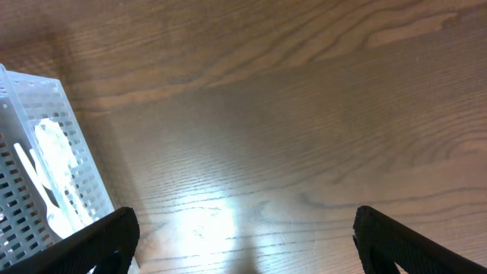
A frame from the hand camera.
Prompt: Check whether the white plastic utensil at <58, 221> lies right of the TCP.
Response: no

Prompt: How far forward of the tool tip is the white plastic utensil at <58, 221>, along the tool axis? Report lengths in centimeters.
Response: 20.8cm

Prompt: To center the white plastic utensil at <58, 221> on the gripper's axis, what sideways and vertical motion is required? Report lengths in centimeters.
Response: left by 27.7cm and down by 20.0cm

